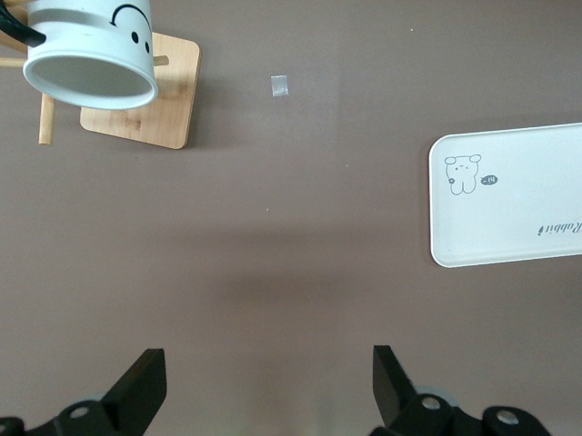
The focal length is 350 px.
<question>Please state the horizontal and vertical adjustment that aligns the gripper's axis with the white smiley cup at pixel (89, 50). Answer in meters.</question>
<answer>0.137 m to the left and 0.177 m up</answer>
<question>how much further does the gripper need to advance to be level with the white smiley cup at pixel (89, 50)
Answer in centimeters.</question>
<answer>about 10.2 cm</answer>
